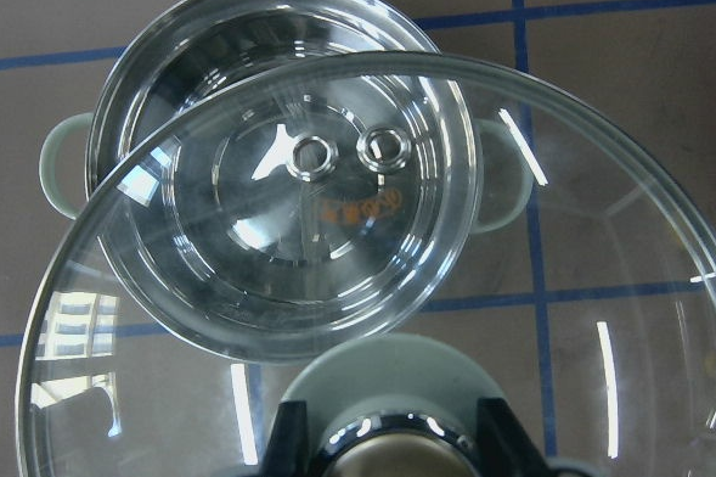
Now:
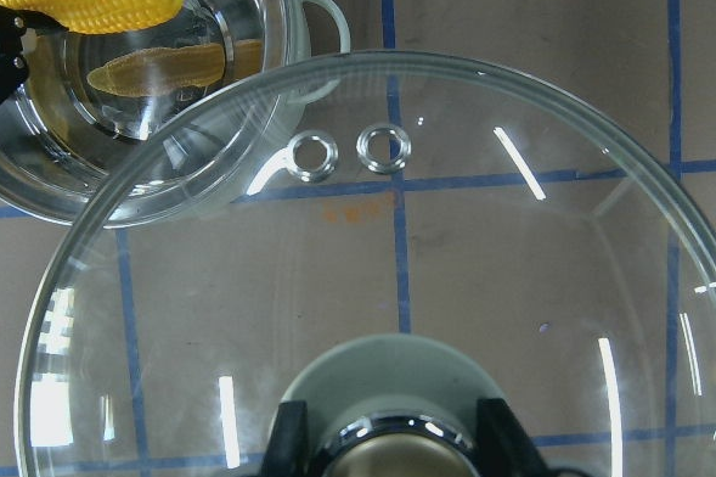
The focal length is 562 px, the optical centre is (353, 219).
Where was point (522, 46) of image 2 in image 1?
[663, 156]
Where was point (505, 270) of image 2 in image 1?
[661, 386]
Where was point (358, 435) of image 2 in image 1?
moved
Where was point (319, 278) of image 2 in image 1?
hidden
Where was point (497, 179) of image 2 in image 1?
[649, 291]
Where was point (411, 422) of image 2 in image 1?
moved
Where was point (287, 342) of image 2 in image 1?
hidden
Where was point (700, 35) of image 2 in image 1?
out of view
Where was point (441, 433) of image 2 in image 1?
moved
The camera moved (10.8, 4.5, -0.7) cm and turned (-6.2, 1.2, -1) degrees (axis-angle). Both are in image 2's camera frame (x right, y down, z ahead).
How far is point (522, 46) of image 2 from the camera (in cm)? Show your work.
Same point in image 1: (663, 156)
Lens distortion: small
Corrected for the turn = (663, 156) rotated by (6.2, -1.2, 1) degrees = (655, 100)
Shift in x = 655 - 522 = 133 px
Pixels from centre = 655 - 353 = 302 px
Depth = (focal length * move right - pixels from centre * move ahead) / shift = (562 * 10.8 - 302 * (-0.7)) / 133 = (6069.6 - (-211.4)) / 133 = 6281 / 133 = 47.2 cm
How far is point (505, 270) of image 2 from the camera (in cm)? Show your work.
Same point in image 1: (661, 386)
Lens distortion: small
Corrected for the turn = (661, 386) rotated by (6.2, -1.2, 1) degrees = (636, 325)
Shift in x = 636 - 505 = 131 px
Pixels from centre = 636 - 353 = 283 px
Depth = (focal length * move right - pixels from centre * move ahead) / shift = (562 * 10.8 - 283 * (-0.7)) / 131 = (6069.6 - (-198.1)) / 131 = 6267.7 / 131 = 47.8 cm
